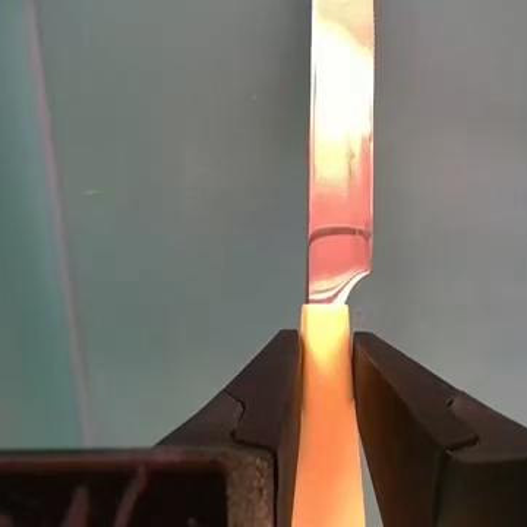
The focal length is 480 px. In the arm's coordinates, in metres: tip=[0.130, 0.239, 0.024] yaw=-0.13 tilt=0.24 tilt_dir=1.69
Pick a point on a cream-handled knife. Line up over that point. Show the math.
Cream-handled knife: at (335, 234)
Going straight down, the gripper lands at: (327, 350)
Offset right in the picture ≈ 0.001 m
Offset up in the picture ≈ 0.027 m
Picture right, in the arm's axes = (cos(yaw), sin(yaw)) = (cos(-0.13), sin(-0.13)) = (0.992, -0.130)
Picture up, in the arm's axes = (-sin(yaw), cos(yaw)) = (0.130, 0.992)
Move = offset right × picture right + offset up × picture up = 0.001 × (0.992, -0.130) + 0.027 × (0.130, 0.992) = (0.005, 0.027) m
Target = tip + move = (0.130, 0.239) + (0.005, 0.027) = (0.135, 0.266) m
Distance to move = √(0.005² + 0.027²) = 0.027 m
Already lined up (within 0.02 m)? 0.027 ≥ 0.02, so no
